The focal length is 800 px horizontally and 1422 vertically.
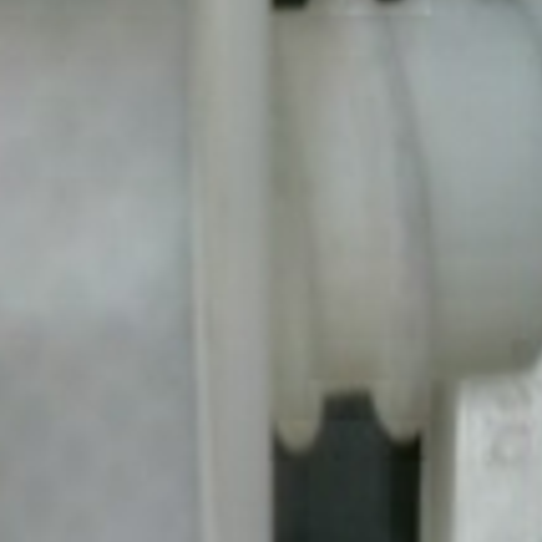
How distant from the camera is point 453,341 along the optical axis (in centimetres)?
7.0

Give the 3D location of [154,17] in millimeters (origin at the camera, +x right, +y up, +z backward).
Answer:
(-14, 17, -96)

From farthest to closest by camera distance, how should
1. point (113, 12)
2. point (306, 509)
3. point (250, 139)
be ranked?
1. point (306, 509)
2. point (113, 12)
3. point (250, 139)

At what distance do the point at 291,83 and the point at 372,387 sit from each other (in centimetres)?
1.6

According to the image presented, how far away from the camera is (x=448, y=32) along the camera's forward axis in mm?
69

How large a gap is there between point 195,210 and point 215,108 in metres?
0.05

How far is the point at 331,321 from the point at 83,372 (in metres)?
0.05

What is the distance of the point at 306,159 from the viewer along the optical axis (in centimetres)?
6.5

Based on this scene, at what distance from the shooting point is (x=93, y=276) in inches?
4.03

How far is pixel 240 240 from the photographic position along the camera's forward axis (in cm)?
5.6

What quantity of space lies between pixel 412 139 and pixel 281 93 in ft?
0.04

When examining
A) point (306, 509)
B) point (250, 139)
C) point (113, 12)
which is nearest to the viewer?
point (250, 139)

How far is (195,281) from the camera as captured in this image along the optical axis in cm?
10.5

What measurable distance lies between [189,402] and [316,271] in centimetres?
4.7

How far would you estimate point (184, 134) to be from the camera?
3.93 inches

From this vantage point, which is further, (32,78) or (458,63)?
(32,78)

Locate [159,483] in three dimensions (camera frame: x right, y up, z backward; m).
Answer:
(-0.015, -0.017, -0.111)

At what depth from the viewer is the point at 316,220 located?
0.07 meters

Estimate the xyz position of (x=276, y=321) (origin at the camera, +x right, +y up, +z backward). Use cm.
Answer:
(0.0, -0.2, -6.5)

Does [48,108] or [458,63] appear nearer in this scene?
[458,63]

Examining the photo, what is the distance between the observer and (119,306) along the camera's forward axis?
104 millimetres

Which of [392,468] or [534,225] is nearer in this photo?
[534,225]

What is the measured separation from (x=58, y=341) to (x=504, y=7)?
0.199 ft
